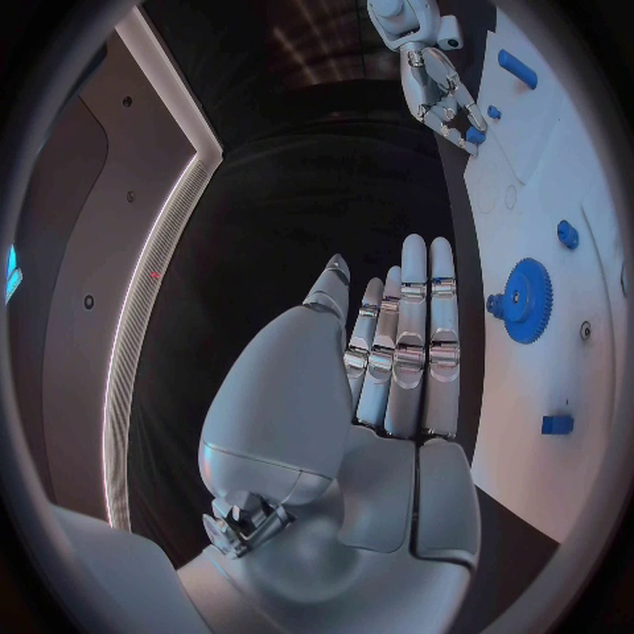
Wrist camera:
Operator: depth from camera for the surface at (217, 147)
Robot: 47.1 inches
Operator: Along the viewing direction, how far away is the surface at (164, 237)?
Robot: 38.4 inches
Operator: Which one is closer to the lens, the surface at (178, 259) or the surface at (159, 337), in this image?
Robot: the surface at (159, 337)
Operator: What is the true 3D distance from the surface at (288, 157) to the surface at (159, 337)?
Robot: 46.9 inches
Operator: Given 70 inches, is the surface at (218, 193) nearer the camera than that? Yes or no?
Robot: yes
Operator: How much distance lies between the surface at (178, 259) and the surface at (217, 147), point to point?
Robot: 37.4 inches
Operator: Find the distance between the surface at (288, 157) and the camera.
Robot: 36.6 inches
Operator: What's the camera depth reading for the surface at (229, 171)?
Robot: 44.8 inches
